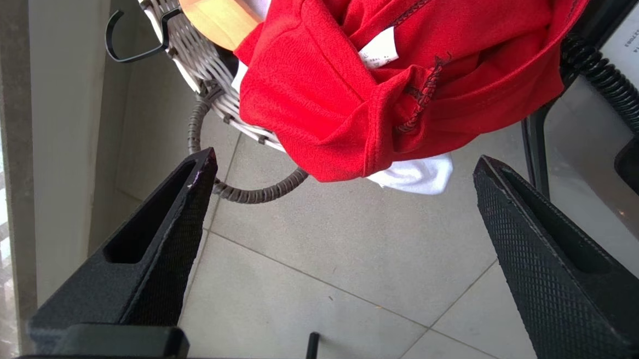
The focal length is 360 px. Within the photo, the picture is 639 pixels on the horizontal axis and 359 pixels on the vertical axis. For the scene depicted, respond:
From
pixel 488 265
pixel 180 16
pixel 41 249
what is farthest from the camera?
pixel 488 265

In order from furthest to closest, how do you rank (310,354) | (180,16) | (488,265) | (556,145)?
(310,354), (488,265), (556,145), (180,16)

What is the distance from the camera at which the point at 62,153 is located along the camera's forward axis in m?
0.572

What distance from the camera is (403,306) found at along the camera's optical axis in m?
0.887

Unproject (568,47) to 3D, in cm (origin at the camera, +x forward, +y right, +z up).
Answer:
(32.7, 22.7, 12.0)

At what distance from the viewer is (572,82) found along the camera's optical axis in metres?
0.341

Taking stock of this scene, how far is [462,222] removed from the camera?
0.732m

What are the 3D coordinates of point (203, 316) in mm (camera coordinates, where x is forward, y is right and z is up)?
(1026, -335, -396)

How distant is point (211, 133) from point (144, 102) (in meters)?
0.141

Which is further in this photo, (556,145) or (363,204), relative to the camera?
(363,204)

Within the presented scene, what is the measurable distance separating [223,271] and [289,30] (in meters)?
0.822

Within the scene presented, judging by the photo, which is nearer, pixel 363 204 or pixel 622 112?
pixel 622 112

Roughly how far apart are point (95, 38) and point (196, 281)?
64.5cm

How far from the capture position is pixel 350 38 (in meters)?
0.181

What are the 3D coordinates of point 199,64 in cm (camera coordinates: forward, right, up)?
(32.3, -11.0, 10.6)

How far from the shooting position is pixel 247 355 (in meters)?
1.104

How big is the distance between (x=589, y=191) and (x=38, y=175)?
74.3cm

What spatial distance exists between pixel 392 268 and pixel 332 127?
0.706m

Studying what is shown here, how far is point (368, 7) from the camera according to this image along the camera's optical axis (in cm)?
17.6

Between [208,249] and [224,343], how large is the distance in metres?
0.381

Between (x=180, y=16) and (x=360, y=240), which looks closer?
(x=180, y=16)

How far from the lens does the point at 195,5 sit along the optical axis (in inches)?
10.98

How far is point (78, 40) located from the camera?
0.500 m
